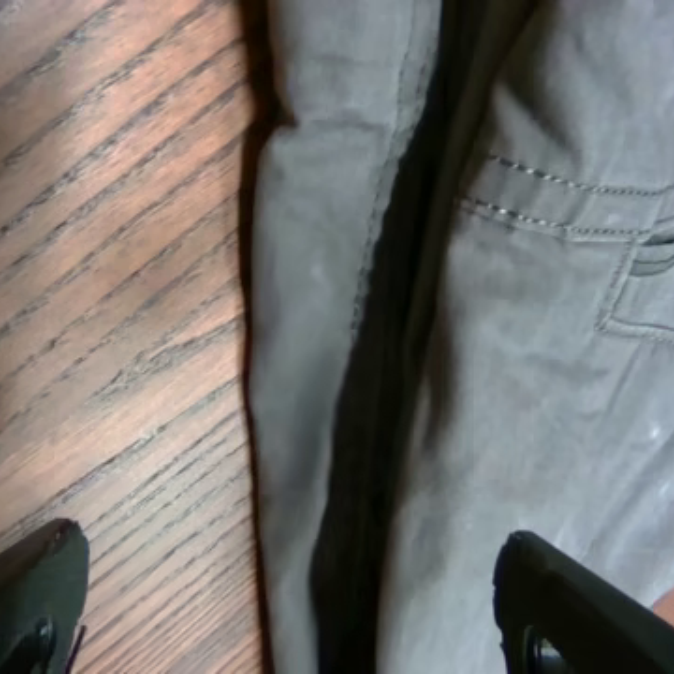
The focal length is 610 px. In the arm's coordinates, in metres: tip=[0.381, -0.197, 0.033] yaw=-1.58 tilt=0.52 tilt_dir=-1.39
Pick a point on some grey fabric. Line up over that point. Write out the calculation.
Grey fabric: pixel (566, 328)
Going straight down, the gripper lands at: (194, 435)
Error right in the image ≈ 0.069 m
Error up in the image ≈ 0.025 m
Image right, in the arm's axes = (cos(yaw), sin(yaw)) = (cos(-1.58), sin(-1.58)) = (-0.009, -1.000)
Image up, in the arm's axes = (-sin(yaw), cos(yaw)) = (1.000, -0.009)
Move = error right × image right + error up × image up = 0.069 × (-0.009, -1.000) + 0.025 × (1.000, -0.009) = (0.024, -0.069) m
Target = tip + move = (0.381, -0.197) + (0.024, -0.069) = (0.405, -0.266) m
Distance to move = √(0.024² + (-0.069)²) = 0.073 m
Lined up before the move (within 0.02 m)? 0.073 ≥ 0.02, so no
